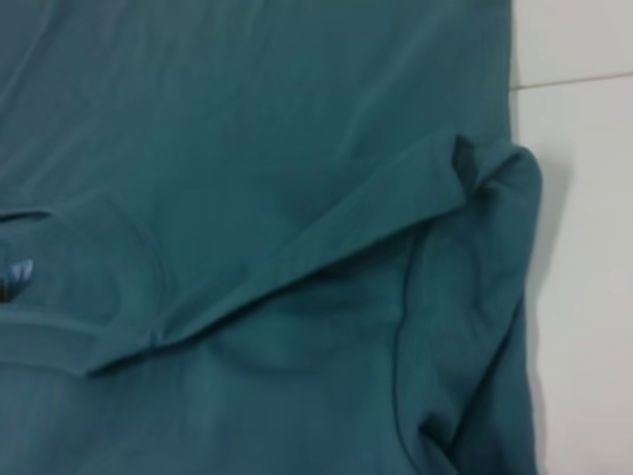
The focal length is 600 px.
depth of pixel (257,21)
Use cm.
Answer:
40.0 cm
How much distance lies between pixel (257,21) and pixel (194,279), point to point? Use cm.
Answer:
19.7 cm
At what distance from the camera does pixel (335,366) appear? Use cm.
Answer:
24.6 cm
